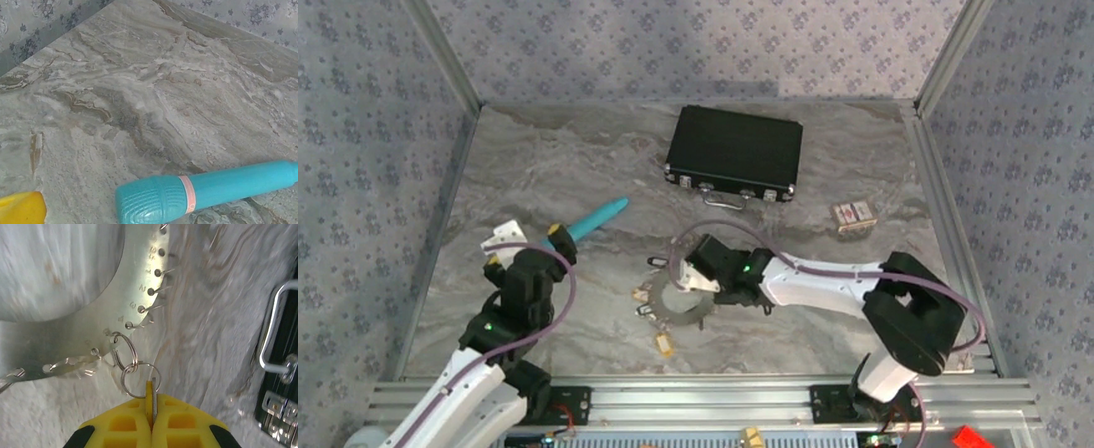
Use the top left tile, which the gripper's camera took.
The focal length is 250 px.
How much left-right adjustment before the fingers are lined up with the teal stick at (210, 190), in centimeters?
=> I'd say 3.9 cm right.
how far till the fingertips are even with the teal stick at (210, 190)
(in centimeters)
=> About 12.1 cm, forward only.
